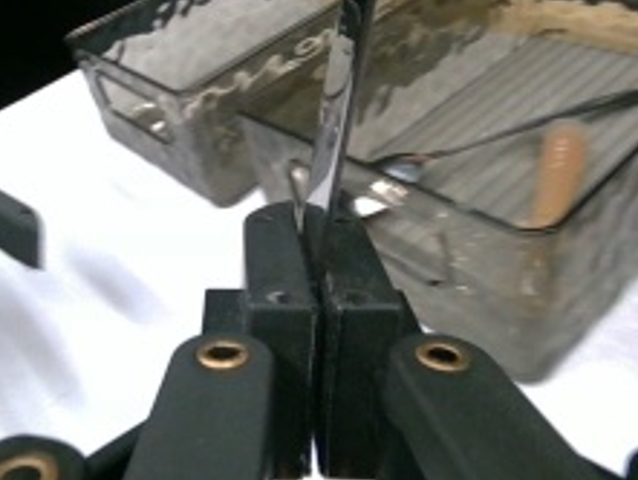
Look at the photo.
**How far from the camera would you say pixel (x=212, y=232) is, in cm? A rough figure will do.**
34 centimetres.

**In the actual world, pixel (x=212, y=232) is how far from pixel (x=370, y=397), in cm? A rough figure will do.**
27 centimetres.

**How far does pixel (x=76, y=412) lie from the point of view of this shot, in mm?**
266 millimetres.

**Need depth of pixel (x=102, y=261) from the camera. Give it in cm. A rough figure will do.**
34 centimetres.

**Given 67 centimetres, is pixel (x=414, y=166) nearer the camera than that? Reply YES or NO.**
YES.

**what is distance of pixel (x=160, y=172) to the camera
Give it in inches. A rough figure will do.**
16 inches.

